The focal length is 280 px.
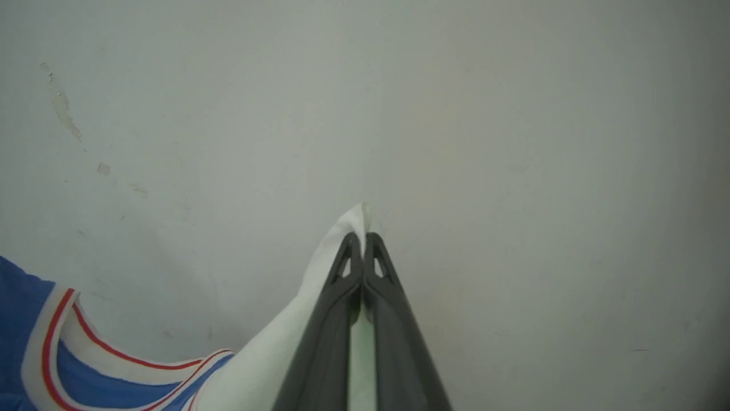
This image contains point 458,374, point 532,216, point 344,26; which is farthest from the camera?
point 458,374

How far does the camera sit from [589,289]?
387 mm

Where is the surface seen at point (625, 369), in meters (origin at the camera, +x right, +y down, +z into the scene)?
(0.430, 0.269, 0.437)

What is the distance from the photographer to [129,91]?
1.028 ft

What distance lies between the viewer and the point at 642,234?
366mm

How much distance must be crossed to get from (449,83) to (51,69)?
1.501 ft

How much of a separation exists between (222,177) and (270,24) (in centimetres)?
18.1

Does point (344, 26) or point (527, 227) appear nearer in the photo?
point (344, 26)

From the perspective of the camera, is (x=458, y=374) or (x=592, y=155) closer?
(x=592, y=155)

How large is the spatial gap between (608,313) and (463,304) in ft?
0.731

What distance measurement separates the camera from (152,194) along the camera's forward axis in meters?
0.340

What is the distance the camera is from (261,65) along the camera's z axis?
30.9cm

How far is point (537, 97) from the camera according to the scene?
1.040 ft

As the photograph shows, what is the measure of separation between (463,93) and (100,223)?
46.6 centimetres

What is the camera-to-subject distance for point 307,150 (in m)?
0.329

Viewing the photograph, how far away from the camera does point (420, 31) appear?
0.301 meters

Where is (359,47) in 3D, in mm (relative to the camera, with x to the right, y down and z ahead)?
(-3, -168, 304)

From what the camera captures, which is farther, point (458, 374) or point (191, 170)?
point (458, 374)

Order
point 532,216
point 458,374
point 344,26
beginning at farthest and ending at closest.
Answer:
point 458,374 → point 532,216 → point 344,26

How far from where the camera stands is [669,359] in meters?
0.437

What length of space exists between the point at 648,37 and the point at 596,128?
0.113 m

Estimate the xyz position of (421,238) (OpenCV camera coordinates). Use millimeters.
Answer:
(74, 44, 358)

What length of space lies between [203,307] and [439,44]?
0.438 meters
